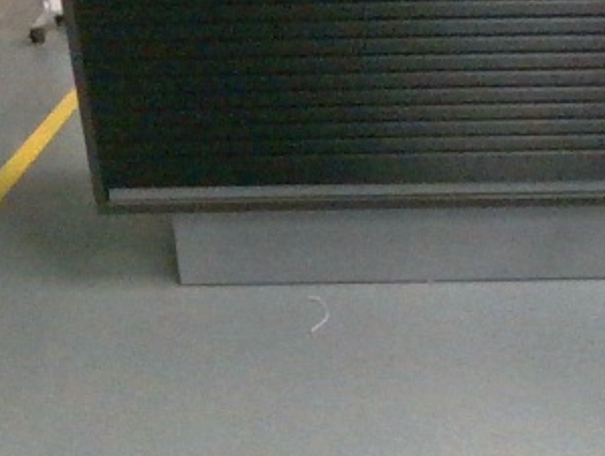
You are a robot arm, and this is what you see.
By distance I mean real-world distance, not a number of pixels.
Say how far point (423, 110) is from point (255, 114).
22 centimetres.
Depth reading at point (423, 110)?
110 centimetres.
what depth is point (128, 134) at
112 centimetres.
does point (597, 157) exceed 60 centimetres in distance from the camera
Yes.
